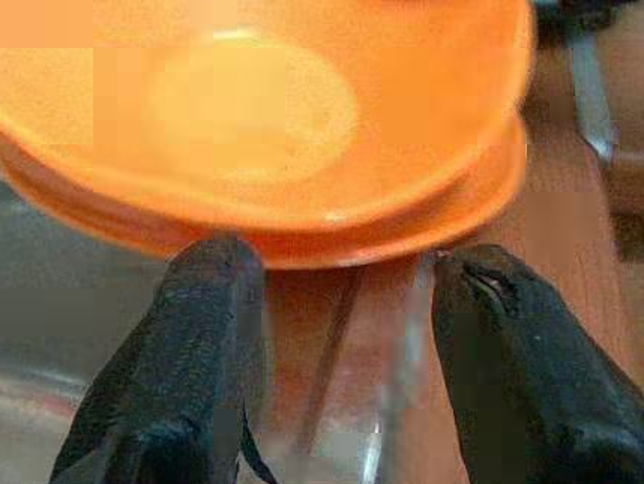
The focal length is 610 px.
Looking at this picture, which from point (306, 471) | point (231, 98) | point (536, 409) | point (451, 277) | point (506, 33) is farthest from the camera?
point (231, 98)

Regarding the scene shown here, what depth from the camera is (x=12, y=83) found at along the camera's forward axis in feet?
0.599

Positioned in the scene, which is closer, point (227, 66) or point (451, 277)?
point (451, 277)

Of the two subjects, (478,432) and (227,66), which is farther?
(227,66)

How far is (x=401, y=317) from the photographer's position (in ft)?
0.625

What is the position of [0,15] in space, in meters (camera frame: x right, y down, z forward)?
(-0.109, -0.077, 0.197)

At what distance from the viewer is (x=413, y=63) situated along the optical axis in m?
0.247

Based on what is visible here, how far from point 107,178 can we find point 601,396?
0.421 ft

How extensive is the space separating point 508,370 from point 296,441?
100 mm

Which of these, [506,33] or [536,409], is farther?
[506,33]

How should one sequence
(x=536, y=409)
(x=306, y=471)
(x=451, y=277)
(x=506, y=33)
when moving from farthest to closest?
(x=506, y=33) → (x=306, y=471) → (x=451, y=277) → (x=536, y=409)

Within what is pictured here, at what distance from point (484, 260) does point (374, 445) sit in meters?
0.083

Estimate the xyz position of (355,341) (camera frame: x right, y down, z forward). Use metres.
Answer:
(0.010, 0.030, 0.184)

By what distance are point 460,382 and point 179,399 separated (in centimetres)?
4.5

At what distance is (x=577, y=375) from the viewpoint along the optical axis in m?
0.068

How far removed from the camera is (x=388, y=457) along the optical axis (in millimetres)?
156

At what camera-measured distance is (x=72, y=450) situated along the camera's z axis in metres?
0.061

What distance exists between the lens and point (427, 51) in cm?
24.5

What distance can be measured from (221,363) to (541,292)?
0.141 feet

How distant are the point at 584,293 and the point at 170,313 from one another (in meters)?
0.165

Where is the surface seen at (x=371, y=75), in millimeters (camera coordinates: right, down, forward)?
(21, -70, 257)

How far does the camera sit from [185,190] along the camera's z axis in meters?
0.158

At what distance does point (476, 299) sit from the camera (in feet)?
0.278
